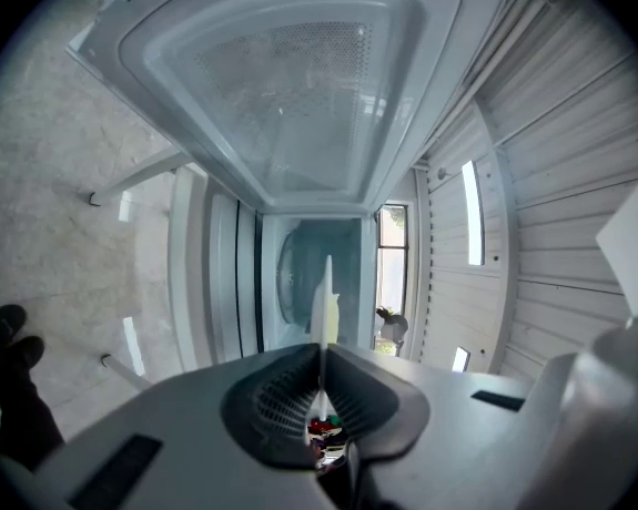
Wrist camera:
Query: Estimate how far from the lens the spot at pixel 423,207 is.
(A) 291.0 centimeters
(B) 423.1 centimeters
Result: (A) 291.0 centimeters
